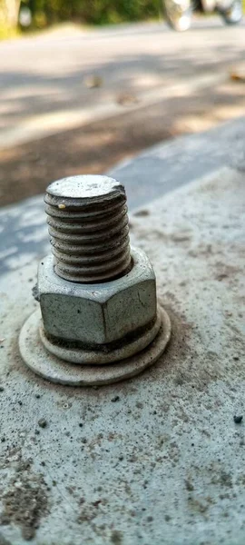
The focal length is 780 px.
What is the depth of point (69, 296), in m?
0.19
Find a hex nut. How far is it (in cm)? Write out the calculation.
Position in the image: (97, 303)
Edges: (41, 311), (155, 297)
Apparent size = sqrt((155 - 41)^2 + (311 - 297)^2) = 115 px
Actual size: about 2.9 cm
Distance = focal length * actual size / apparent size = 780 * 2.9 / 115 = 19.7 cm
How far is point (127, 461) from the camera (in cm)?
17.3
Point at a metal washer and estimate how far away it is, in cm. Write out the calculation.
Position in the image: (86, 371)
Edges: (23, 357), (162, 351)
Apparent size = sqrt((162 - 23)^2 + (357 - 351)^2) = 139 px
Actual size: about 3.5 cm
Distance = focal length * actual size / apparent size = 780 * 3.5 / 139 = 19.6 cm
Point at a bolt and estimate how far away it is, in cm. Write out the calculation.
Position in the image: (93, 292)
Edges: (88, 175), (97, 384)
Apparent size = sqrt((97 - 88)^2 + (384 - 175)^2) = 209 px
Actual size: about 5.2 cm
Distance = focal length * actual size / apparent size = 780 * 5.2 / 209 = 19.4 cm
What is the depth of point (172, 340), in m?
0.20
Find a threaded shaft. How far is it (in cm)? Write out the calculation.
Position in the image: (88, 228)
Edges: (80, 176), (97, 282)
Apparent size = sqrt((97 - 80)^2 + (282 - 176)^2) = 107 px
Actual size: about 2.6 cm
Distance = focal length * actual size / apparent size = 780 * 2.6 / 107 = 19.0 cm
